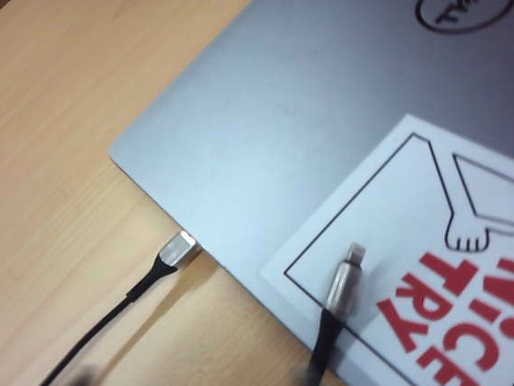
Q1. If a robot that mixes up left and right were told to grab the one on the left in this view, which of the silver laptop located at (239, 150) or the Dell logo located at (439, 15) would it grab?
[A] the Dell logo [B] the silver laptop
A1. A

Q2. If the Dell logo located at (439, 15) were shoved to the right across the picture, would it head toward the middle or the edge?
[A] the edge [B] the middle
A2. A

